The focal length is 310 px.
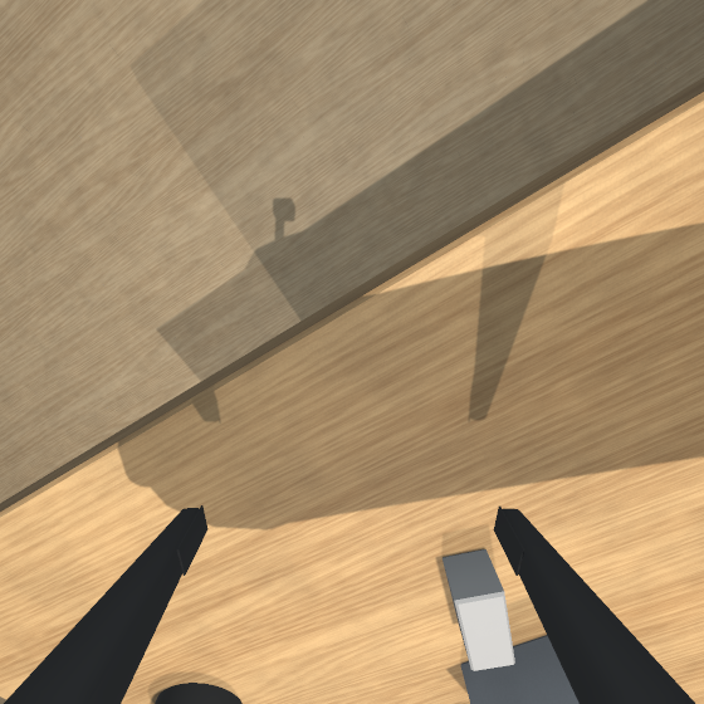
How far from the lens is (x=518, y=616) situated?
185 millimetres

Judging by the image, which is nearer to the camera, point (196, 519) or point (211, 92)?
point (196, 519)

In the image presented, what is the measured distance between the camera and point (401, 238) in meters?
0.827

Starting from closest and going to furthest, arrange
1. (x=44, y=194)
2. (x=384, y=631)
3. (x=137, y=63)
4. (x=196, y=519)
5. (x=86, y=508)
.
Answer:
(x=196, y=519), (x=86, y=508), (x=384, y=631), (x=137, y=63), (x=44, y=194)

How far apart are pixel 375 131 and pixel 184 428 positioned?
83.7cm

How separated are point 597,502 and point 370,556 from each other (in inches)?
4.66

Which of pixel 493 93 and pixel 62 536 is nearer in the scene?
pixel 62 536

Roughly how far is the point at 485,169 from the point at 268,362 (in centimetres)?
87.6

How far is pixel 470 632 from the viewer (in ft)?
0.500

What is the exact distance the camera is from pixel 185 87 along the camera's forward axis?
70.7cm

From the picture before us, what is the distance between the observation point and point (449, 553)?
0.541ft

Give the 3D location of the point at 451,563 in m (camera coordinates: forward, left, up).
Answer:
(0.160, -0.052, -0.110)

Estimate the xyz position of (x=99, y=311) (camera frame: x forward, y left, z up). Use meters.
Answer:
(0.892, 0.731, 0.118)

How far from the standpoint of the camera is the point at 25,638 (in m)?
0.189

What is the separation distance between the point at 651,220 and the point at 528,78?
2.914 feet

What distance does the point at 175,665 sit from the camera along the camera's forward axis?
0.200m

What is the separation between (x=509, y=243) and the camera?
0.109 metres
